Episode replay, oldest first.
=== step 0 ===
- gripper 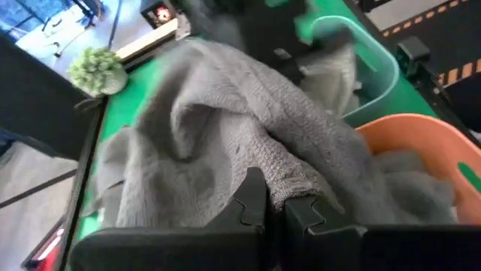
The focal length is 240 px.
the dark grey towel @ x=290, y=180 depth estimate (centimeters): 8.5
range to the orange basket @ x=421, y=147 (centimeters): 25.8
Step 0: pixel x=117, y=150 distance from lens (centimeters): 49.4
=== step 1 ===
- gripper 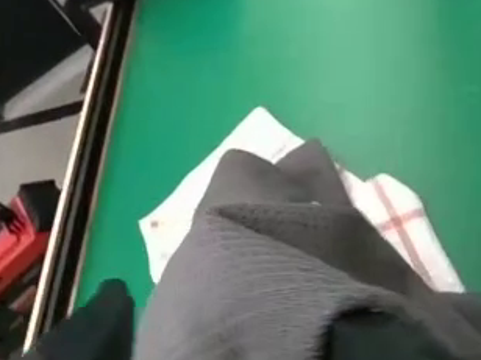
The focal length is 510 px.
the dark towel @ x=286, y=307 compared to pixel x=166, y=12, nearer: dark towel @ x=286, y=307
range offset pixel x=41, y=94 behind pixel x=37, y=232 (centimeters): 100.6
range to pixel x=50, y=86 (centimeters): 220.9
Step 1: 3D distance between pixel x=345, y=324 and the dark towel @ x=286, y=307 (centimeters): 1.9
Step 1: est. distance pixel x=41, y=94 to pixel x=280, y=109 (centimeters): 196.8
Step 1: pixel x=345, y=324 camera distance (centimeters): 8.3
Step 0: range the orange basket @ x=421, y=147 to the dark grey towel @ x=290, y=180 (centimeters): 24.6
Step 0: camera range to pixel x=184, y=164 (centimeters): 17.6
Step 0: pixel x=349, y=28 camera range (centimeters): 35.6
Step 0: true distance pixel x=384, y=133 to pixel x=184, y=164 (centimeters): 21.9
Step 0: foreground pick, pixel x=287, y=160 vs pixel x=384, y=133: pixel x=287, y=160
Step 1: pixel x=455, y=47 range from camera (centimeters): 46.1
